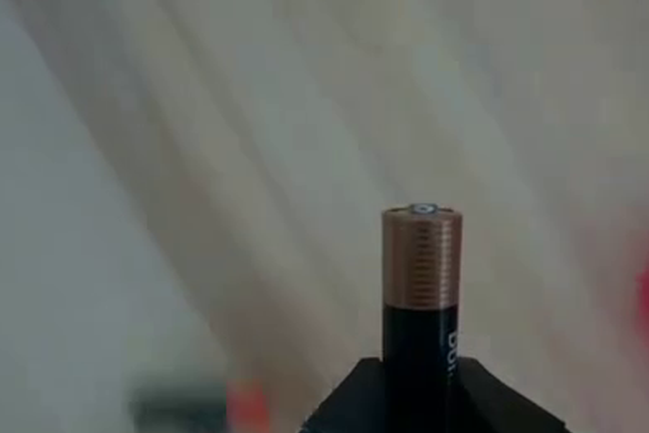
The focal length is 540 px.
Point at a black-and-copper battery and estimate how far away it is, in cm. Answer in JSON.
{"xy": [421, 225], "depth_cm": 8.6}
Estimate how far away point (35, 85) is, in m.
0.20
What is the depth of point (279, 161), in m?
0.21
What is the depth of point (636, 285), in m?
0.22
